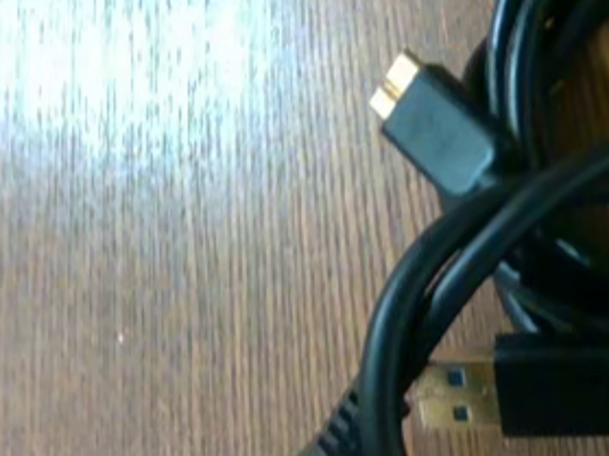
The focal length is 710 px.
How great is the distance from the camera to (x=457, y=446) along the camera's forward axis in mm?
129

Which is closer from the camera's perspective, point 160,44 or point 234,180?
point 234,180

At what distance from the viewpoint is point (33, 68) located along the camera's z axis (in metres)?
0.206

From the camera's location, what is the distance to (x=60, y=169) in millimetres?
191

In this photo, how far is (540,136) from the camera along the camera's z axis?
12.1cm

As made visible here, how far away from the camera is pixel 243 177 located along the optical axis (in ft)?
0.549

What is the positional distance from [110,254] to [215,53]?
0.055 m

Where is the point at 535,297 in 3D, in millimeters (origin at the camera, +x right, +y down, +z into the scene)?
(39, 12, 114)

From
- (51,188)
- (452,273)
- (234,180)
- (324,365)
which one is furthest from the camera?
(51,188)

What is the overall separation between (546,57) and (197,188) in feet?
0.276

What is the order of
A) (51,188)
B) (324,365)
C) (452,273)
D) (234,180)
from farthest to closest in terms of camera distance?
(51,188) → (234,180) → (324,365) → (452,273)

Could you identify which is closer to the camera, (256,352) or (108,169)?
(256,352)

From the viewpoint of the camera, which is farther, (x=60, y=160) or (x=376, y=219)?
(x=60, y=160)

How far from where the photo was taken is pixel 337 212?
155 mm

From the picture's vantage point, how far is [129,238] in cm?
17.5

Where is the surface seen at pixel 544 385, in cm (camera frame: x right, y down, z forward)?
(3.2, 2.1, 9.0)

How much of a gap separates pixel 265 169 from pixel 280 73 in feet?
0.080

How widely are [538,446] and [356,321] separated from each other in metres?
0.044

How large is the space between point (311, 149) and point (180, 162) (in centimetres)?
3.4

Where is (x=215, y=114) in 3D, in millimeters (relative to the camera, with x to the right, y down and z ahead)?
(-20, -27, 176)

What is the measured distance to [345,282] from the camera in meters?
0.149

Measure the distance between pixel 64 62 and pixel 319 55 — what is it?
74 millimetres

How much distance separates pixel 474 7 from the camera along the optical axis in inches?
6.16
